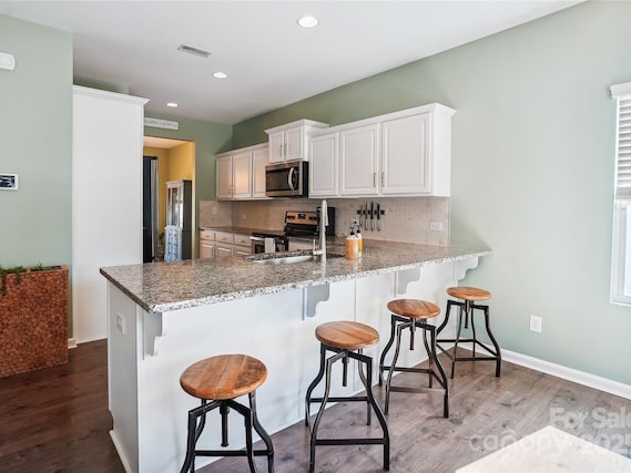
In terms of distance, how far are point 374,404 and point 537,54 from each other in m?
2.78

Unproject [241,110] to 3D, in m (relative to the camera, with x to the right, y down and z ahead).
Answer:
(-1.09, -1.85, 5.47)

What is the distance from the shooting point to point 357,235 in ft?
8.39

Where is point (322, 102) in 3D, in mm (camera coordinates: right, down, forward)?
(80, -1665, 4666)

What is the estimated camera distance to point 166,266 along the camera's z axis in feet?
6.98

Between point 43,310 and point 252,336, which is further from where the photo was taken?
point 43,310

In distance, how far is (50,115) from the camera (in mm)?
3060

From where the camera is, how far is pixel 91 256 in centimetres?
356

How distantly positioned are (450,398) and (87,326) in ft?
10.5

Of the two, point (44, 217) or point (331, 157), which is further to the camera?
point (331, 157)

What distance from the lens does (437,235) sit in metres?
3.51

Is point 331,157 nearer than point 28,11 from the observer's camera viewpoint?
No

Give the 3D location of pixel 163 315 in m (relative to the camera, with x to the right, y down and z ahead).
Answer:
(-0.59, 0.31, 1.46)

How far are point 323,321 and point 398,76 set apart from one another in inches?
108

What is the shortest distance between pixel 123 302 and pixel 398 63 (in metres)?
3.29

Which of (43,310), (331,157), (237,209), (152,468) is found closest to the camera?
(152,468)

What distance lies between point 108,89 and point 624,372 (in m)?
5.41

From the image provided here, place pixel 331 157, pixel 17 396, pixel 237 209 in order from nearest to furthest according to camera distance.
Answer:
pixel 17 396, pixel 331 157, pixel 237 209

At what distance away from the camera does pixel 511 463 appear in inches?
72.1

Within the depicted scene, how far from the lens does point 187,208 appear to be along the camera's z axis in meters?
6.27

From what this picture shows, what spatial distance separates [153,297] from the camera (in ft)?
4.62

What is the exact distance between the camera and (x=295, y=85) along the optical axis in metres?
4.39

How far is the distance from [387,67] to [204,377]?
347 centimetres
